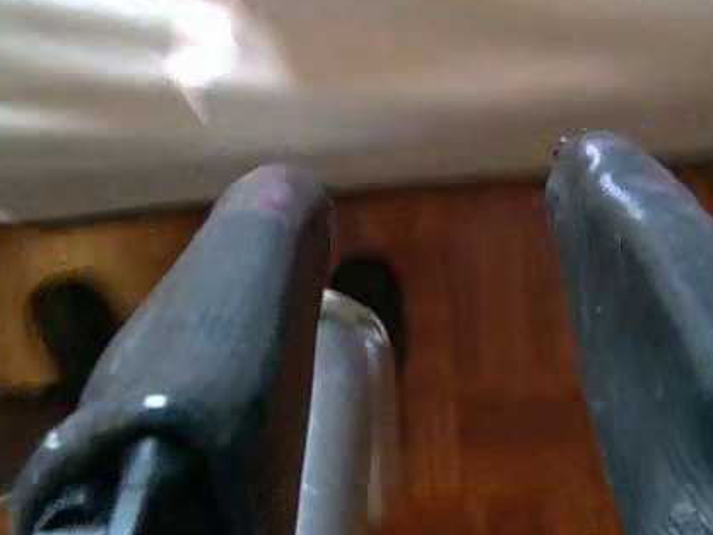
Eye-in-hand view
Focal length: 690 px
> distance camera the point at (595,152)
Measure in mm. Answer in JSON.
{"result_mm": 83}
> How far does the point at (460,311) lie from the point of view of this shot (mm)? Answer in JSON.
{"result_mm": 675}
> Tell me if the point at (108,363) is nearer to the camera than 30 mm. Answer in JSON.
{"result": false}
